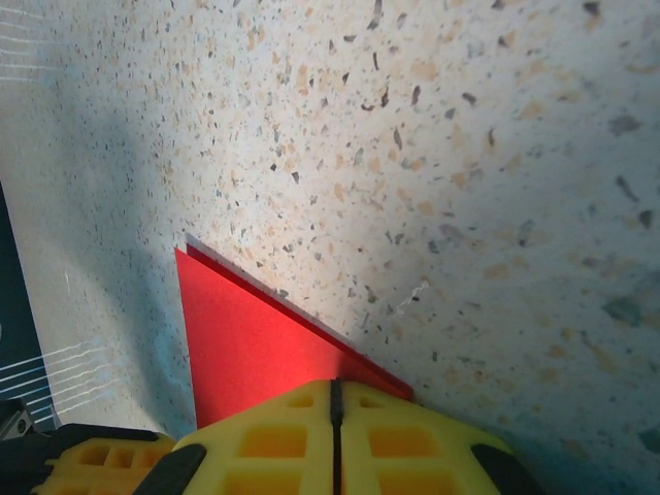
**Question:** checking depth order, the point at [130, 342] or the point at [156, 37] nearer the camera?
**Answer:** point at [156, 37]

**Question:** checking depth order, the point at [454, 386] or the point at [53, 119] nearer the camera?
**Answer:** point at [454, 386]

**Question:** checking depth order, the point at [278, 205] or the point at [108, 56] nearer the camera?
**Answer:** point at [278, 205]

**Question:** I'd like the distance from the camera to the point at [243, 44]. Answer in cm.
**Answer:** 9.6

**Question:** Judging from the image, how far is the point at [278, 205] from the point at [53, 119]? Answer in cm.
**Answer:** 23.8

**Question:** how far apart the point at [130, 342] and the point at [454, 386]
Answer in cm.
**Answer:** 20.7

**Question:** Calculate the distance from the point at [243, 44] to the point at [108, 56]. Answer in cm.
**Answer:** 10.1

